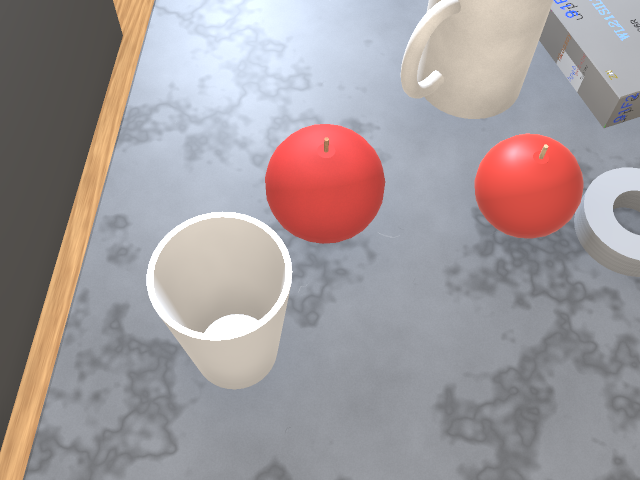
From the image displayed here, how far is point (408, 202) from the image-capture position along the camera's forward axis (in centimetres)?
46.8

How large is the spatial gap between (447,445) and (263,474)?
0.318ft

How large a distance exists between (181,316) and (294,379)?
0.242ft

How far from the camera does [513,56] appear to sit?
455 mm

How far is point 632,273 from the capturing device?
0.44 metres

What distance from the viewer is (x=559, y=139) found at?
19.48 inches

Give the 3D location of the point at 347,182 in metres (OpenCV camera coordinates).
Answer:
(0.015, -0.031, 0.403)

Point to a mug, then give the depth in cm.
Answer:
[473, 54], 45.2 cm

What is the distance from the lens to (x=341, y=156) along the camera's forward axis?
1.333 ft

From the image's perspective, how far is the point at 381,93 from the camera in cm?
51.2

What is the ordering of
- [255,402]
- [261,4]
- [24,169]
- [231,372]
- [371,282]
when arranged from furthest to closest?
[24,169] > [261,4] > [371,282] > [255,402] > [231,372]

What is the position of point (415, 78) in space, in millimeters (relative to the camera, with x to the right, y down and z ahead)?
(58, -97, 450)

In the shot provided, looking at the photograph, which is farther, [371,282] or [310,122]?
[310,122]

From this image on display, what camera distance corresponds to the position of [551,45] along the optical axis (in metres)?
0.53

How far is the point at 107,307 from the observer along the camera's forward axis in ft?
1.41

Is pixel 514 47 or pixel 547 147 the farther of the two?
pixel 514 47

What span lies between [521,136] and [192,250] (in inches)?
7.92

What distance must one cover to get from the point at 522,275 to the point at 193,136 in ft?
0.74
